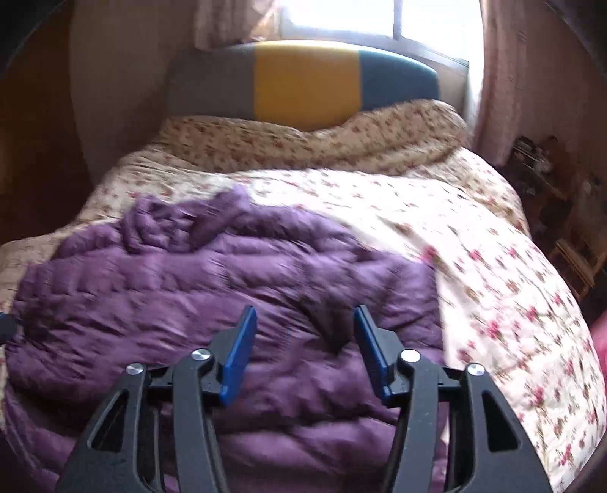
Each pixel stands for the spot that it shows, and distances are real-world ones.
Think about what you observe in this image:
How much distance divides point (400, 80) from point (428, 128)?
0.217 metres

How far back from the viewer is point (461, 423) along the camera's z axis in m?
0.047

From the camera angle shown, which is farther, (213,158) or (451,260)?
(213,158)

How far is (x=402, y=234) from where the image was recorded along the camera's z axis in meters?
0.268

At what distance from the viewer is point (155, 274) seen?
0.164 meters

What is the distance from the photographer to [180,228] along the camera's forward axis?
0.790ft

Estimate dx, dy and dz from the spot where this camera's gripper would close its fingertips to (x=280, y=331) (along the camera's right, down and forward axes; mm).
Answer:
(-15, 10, 6)

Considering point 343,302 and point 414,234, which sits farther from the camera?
point 414,234

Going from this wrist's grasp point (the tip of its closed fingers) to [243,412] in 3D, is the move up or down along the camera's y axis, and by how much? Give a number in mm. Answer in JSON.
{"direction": "down", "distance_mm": 48}

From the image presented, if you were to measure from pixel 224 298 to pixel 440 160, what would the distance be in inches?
34.21

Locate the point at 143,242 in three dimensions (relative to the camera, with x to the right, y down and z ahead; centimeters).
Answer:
(-18.0, -1.4, 21.7)

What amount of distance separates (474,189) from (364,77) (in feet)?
1.760

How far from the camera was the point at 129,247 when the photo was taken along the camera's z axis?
20.8cm

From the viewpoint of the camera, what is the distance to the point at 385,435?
0.095m

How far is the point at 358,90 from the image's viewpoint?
0.658 m

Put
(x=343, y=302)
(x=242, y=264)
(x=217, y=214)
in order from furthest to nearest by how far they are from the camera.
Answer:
(x=217, y=214), (x=242, y=264), (x=343, y=302)

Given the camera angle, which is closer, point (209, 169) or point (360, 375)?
point (360, 375)

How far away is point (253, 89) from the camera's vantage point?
63.4 centimetres

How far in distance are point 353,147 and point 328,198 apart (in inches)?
15.61

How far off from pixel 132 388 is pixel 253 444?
0.260 feet

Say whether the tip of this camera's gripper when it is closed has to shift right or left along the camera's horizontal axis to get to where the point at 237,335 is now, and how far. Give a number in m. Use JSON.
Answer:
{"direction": "left", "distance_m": 0.028}

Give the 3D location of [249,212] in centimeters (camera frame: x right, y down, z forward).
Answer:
(-5.5, -4.3, 23.2)

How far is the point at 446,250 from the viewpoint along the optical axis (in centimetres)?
25.0

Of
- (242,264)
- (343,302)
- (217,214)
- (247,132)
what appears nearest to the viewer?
(343,302)

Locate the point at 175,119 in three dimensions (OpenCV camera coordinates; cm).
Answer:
(-46.3, -49.1, 64.8)

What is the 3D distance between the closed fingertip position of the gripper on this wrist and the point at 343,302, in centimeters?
3.3

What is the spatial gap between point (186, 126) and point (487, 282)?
915mm
